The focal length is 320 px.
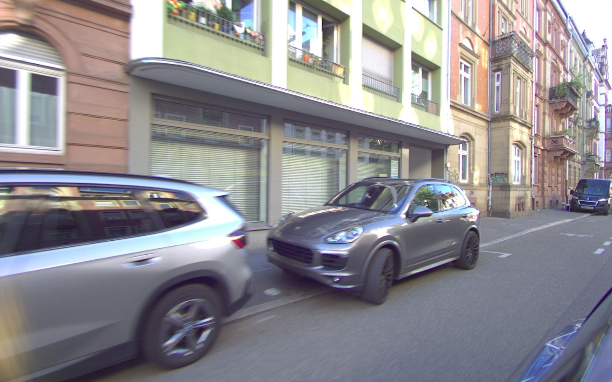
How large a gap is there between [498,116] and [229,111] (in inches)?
607

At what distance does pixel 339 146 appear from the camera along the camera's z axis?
30.2ft

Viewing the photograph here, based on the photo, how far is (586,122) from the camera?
118 ft

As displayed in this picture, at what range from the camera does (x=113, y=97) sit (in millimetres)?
5480

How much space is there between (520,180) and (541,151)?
316 inches

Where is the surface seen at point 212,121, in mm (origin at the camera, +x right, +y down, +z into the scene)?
(-2017, -1423, 7134)

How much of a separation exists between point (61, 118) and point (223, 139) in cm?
299

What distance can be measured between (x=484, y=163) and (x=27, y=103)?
58.9 ft

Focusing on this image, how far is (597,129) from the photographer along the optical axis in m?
36.0

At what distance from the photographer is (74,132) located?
510 centimetres

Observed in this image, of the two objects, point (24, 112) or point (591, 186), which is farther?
point (591, 186)

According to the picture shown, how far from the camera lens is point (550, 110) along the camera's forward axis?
80.8 ft

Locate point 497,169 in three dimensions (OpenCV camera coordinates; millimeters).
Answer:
(10358, -894, 16762)

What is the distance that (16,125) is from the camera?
194 inches

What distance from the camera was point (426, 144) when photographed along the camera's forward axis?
493 inches

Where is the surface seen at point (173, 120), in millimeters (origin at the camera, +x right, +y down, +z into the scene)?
(-2484, -1247, 6135)

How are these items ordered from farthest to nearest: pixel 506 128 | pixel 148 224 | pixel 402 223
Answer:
pixel 506 128, pixel 402 223, pixel 148 224

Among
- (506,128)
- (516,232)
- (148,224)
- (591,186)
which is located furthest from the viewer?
(591,186)

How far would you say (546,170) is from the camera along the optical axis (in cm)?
2433

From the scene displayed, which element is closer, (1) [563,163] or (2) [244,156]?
(2) [244,156]

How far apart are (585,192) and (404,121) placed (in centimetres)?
2158

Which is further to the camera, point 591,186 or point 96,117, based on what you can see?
point 591,186

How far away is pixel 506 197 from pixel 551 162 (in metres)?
14.1
